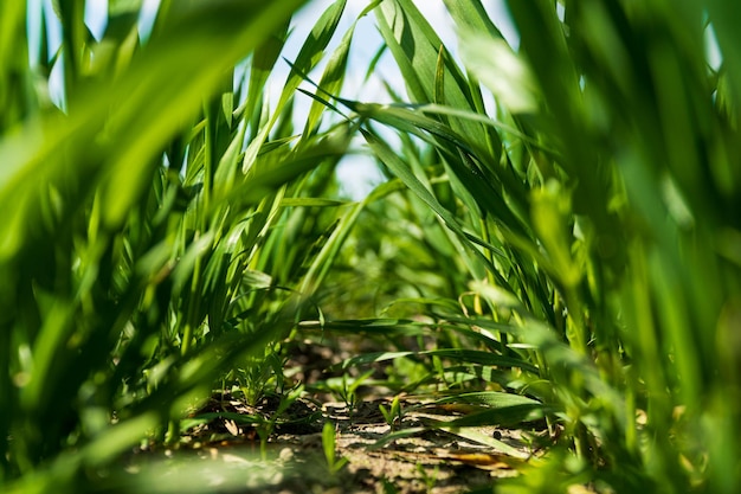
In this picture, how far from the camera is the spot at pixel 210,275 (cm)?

48.0

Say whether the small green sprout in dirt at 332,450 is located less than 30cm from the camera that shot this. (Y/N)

N

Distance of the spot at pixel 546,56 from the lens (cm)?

34.9

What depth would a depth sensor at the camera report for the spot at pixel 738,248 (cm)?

35.3

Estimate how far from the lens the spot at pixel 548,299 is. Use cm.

51.6

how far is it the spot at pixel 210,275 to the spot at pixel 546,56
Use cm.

19.2

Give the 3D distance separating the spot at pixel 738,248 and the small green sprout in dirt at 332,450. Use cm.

16.6

